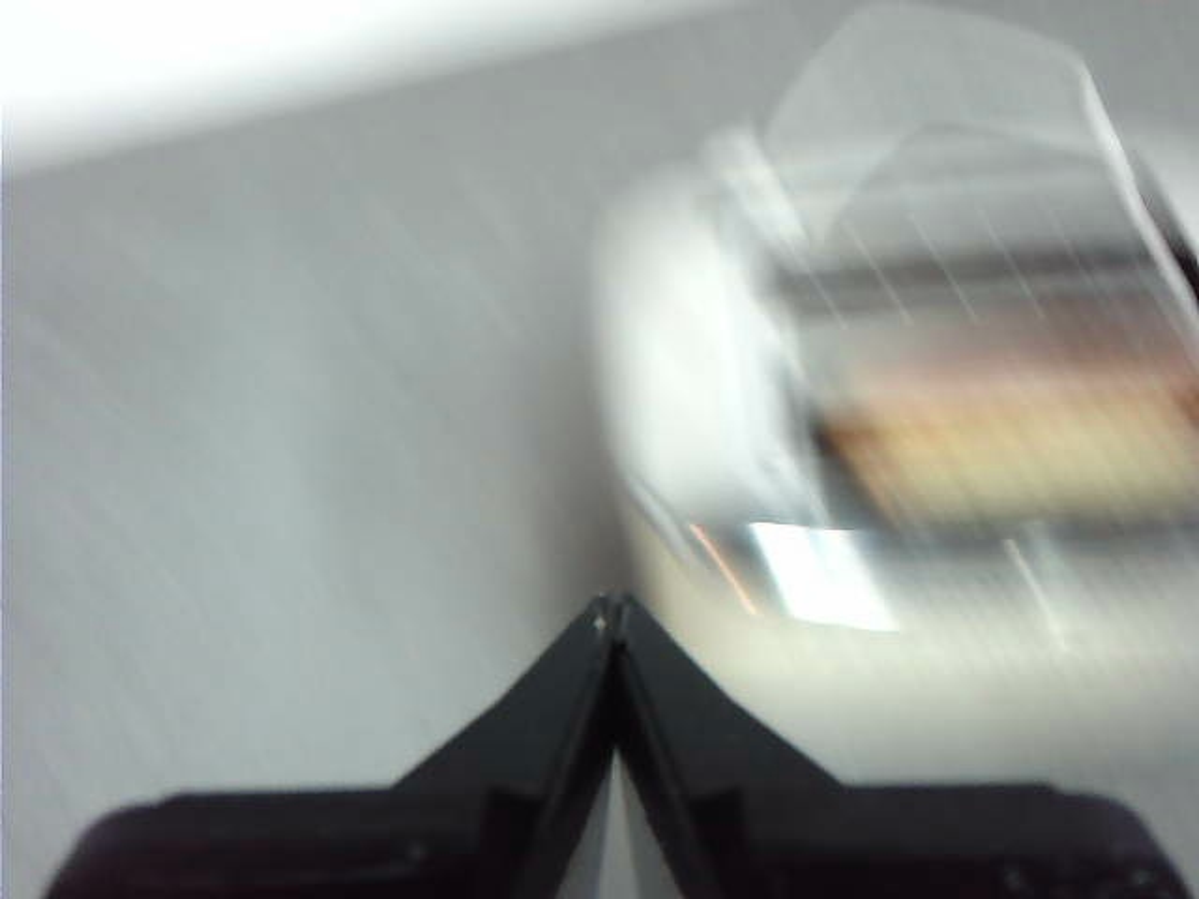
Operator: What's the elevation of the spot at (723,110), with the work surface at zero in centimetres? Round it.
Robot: 4
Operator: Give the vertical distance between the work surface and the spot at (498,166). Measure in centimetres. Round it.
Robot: 3
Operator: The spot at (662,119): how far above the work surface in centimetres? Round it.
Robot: 4
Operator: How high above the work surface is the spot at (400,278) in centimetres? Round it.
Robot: 0
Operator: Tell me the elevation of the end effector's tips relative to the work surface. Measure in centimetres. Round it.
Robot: 31
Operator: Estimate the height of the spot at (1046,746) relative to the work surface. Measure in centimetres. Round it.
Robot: 4
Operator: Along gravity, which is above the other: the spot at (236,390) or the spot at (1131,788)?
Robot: spot at (1131,788)
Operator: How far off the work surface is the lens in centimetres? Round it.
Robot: 43
